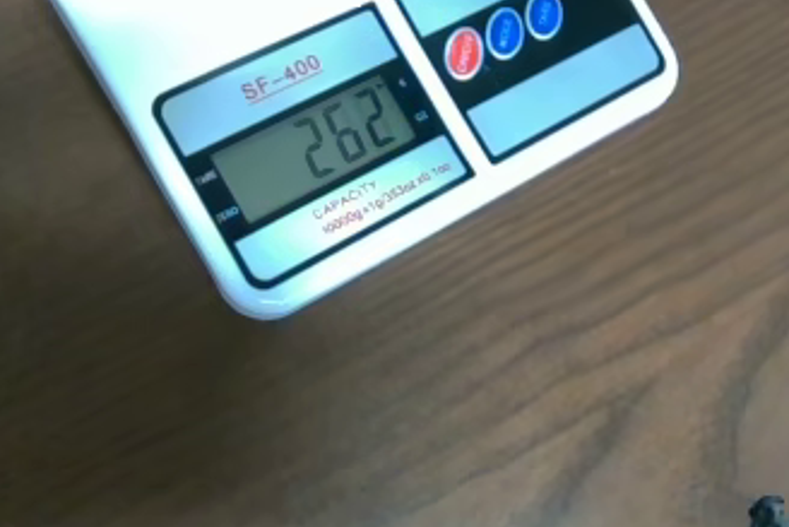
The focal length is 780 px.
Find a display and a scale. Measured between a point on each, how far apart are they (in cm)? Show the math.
Display: pixel (352, 128), depth ≈ 20.4 cm
Scale: pixel (364, 25), depth ≈ 21.0 cm
Gap across the image ≈ 2.9 cm
Depth gap = 21.0 - 20.4 = 0.6 cm
Total distance = sqrt(gap across the image^2 + depth gap^2) = sqrt(2.9^2 + 0.6^2) = 3.0 cm
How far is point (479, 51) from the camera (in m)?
0.22
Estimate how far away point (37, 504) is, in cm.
18.3
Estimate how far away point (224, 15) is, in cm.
20.2
